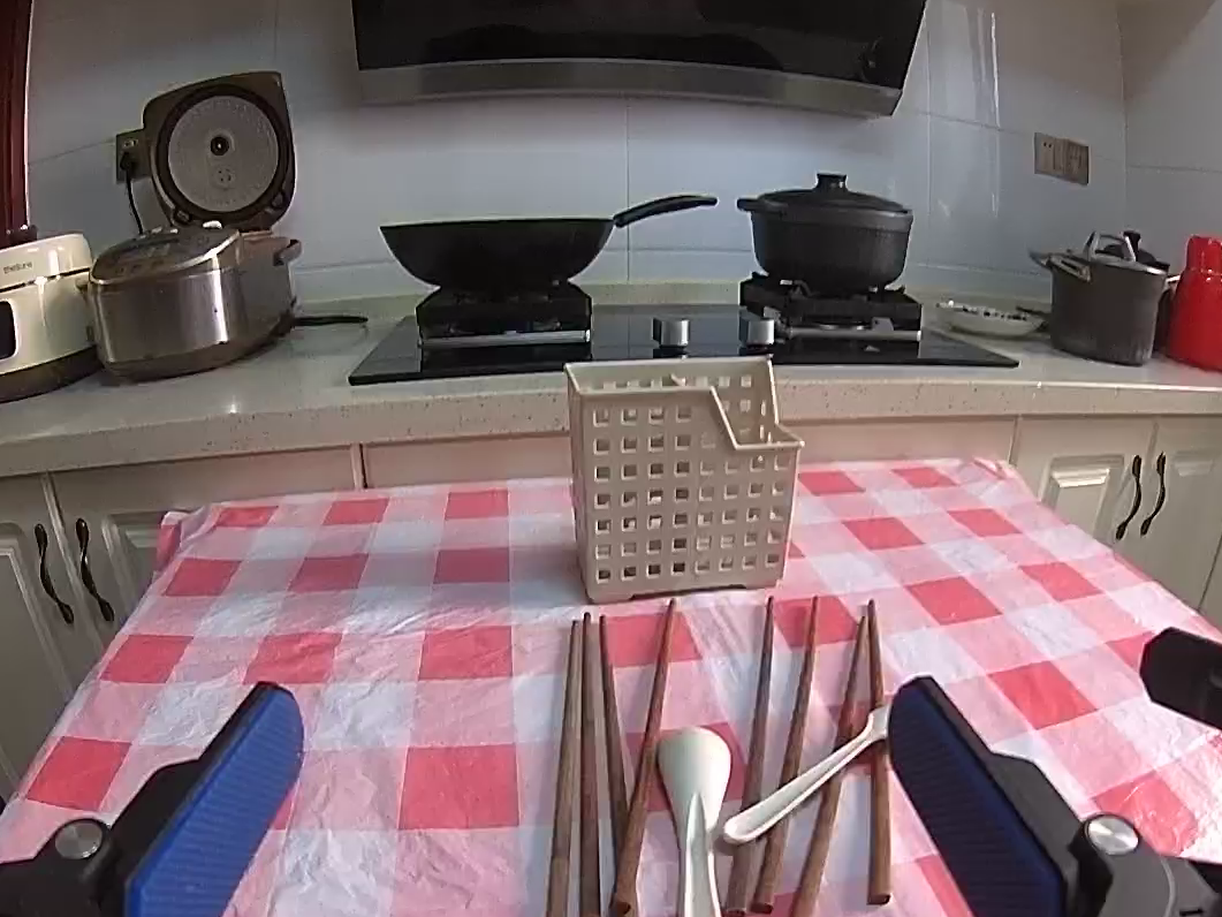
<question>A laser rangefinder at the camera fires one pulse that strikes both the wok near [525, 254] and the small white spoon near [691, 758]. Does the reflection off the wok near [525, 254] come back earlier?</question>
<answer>No.</answer>
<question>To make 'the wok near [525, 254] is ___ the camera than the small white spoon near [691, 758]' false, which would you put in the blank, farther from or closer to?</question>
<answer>Closer to.</answer>
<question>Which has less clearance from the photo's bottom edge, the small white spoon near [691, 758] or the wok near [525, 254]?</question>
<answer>The small white spoon.</answer>
